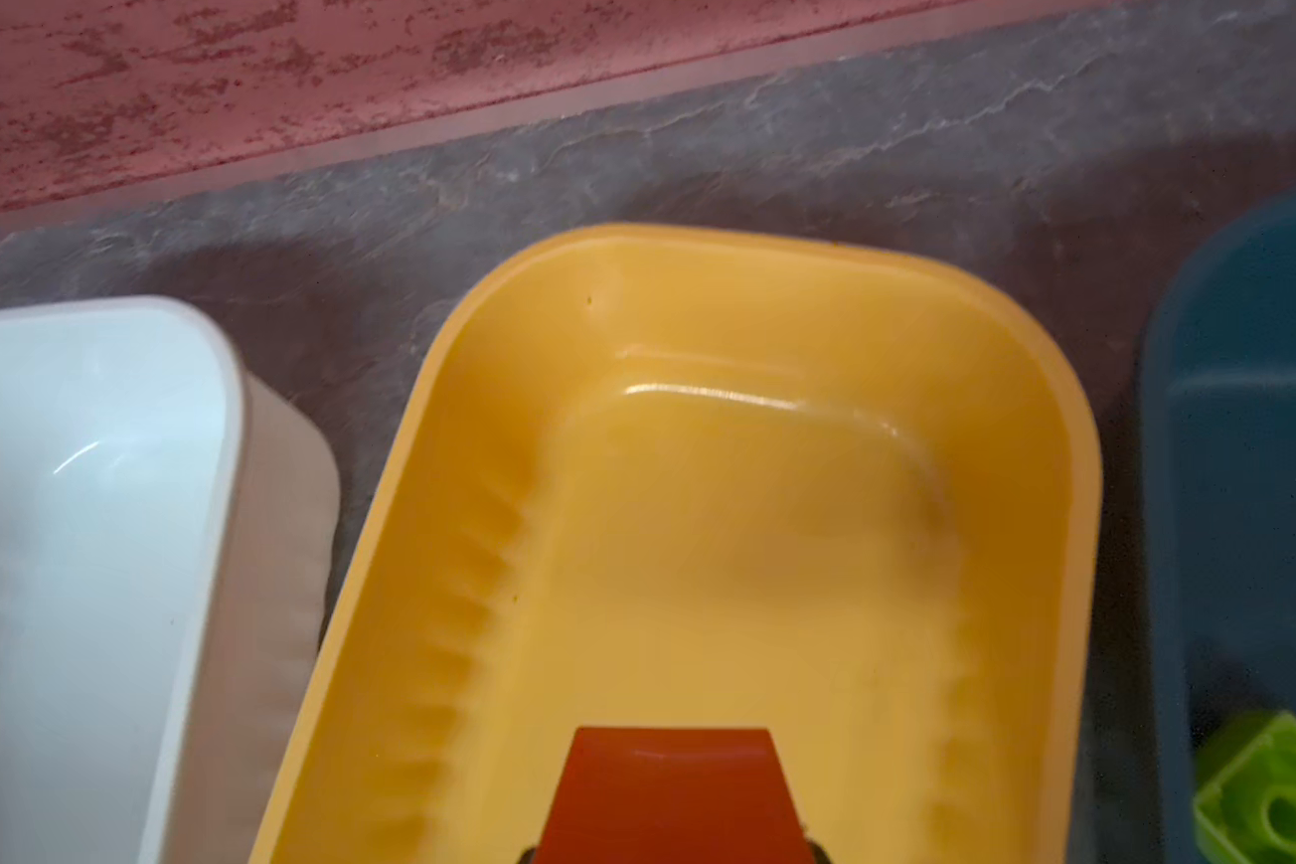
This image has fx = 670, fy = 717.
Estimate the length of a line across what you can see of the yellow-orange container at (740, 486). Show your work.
True size ≈ 16.4 cm
Edge pixels: (319, 664), (1074, 738)
Size in pixels = √((1074 - 319)² + (738 - 664)²) = 759 px
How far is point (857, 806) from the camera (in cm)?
18.9
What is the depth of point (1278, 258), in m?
0.154
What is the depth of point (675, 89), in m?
0.273
